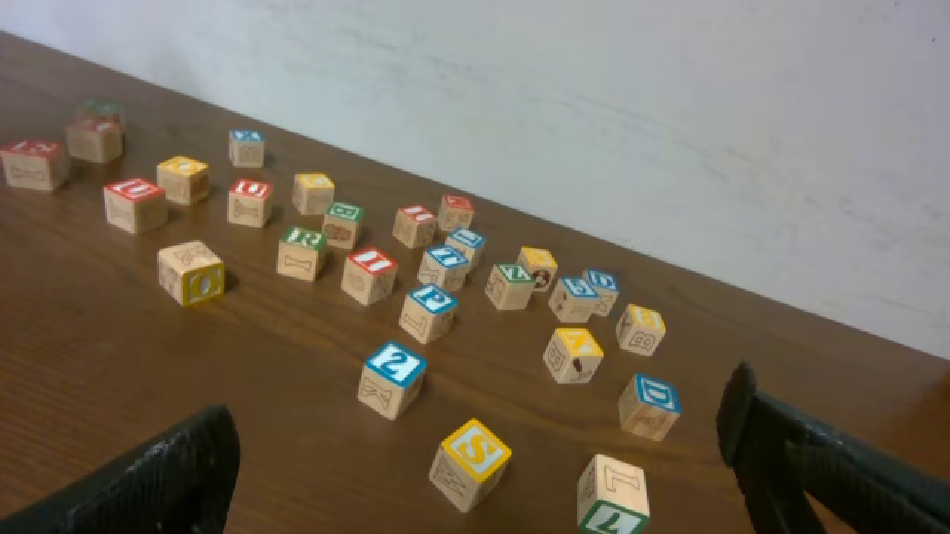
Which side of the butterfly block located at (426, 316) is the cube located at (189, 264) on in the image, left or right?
left
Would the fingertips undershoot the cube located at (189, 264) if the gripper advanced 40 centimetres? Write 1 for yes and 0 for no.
0
